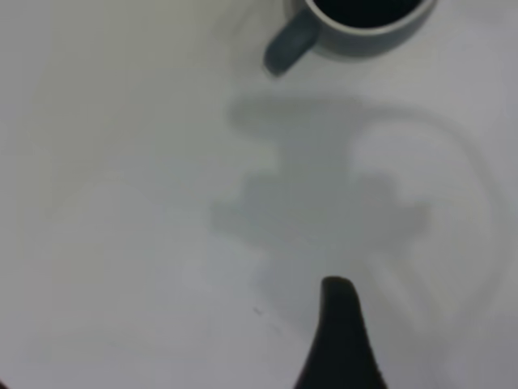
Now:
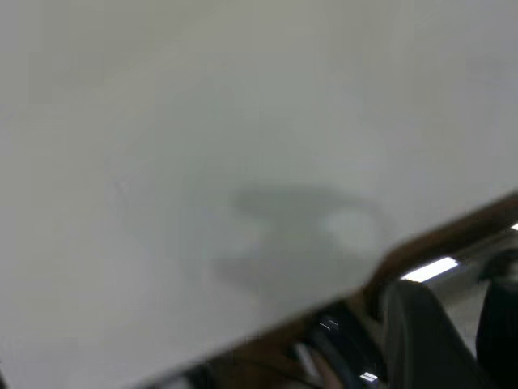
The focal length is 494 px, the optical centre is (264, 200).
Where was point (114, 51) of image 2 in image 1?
[199, 164]
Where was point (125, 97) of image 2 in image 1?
[234, 216]
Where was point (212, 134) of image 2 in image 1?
[363, 227]
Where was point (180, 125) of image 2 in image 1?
[316, 228]
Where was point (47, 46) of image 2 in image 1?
[113, 186]
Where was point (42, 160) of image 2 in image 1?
[159, 322]
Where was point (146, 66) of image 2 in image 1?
[247, 168]
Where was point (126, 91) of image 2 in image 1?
[232, 208]
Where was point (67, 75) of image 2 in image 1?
[152, 213]
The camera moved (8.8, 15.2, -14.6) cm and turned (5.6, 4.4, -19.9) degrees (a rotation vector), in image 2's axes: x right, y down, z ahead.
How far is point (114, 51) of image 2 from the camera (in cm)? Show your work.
In image 1: (199, 164)
Lens distortion: small
Corrected for the turn = (199, 164) rotated by (-5.6, -4.4, 19.9) degrees = (169, 185)
Shift in y = 185 - 51 = 134 px
Pixels from centre = 185 - 200 = -15 px
Depth = (focal length * move down - pixels from centre * move ahead) / shift = (494 * 15.2 - (-15) * (-14.6)) / 134 = (7508.8 - 219) / 134 = 7289.8 / 134 = 54.4 cm
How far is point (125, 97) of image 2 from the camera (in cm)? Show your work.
In image 1: (234, 216)
Lens distortion: small
Corrected for the turn = (234, 216) rotated by (-5.6, -4.4, 19.9) degrees = (184, 246)
Shift in y = 246 - 97 = 149 px
Pixels from centre = 246 - 200 = 46 px
Depth = (focal length * move down - pixels from centre * move ahead) / shift = (494 * 15.2 - 46 * (-14.6)) / 149 = (7508.8 - (-671.6)) / 149 = 8180.4 / 149 = 54.9 cm
